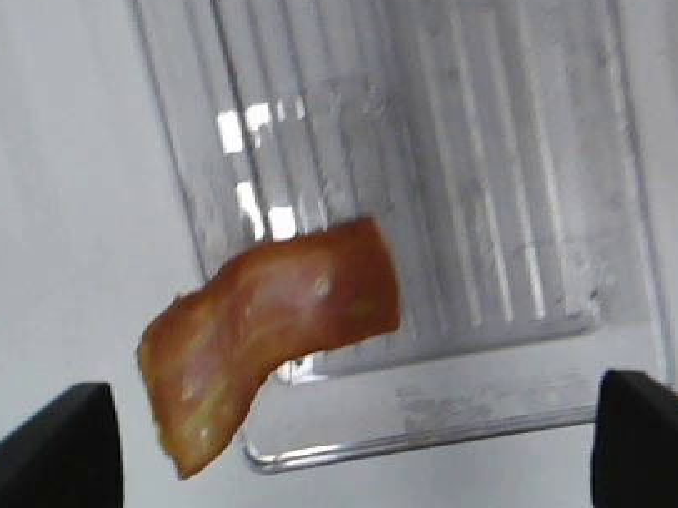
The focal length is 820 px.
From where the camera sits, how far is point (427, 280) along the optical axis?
28.8cm

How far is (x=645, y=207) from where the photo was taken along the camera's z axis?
0.283 metres

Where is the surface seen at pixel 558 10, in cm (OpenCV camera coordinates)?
(7.2, -8.0, 26.7)

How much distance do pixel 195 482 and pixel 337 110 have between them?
144 mm

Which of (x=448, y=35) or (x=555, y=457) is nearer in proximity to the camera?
(x=448, y=35)

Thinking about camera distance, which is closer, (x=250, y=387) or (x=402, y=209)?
(x=250, y=387)

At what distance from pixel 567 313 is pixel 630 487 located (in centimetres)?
18.7

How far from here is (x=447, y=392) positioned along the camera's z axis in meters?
0.297

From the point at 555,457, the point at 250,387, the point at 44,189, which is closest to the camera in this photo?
the point at 250,387

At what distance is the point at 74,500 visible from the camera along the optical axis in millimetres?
104

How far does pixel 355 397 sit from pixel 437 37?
12.9 cm

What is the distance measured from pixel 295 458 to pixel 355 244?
8.4 centimetres

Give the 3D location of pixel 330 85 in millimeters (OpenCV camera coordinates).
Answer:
(-3, -57, 274)

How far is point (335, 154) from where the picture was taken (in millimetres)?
278

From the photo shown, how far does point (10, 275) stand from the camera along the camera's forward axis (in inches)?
11.35

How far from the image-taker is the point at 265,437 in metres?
0.302

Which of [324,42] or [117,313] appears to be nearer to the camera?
[324,42]

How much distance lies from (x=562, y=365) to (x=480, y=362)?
0.029 metres

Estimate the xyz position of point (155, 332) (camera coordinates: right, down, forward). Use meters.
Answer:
(-0.045, 0.019, 0.206)

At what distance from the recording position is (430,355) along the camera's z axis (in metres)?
0.294

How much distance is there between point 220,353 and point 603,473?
136mm

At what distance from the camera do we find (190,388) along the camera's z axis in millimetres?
216

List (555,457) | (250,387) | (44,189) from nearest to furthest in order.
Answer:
1. (250,387)
2. (44,189)
3. (555,457)
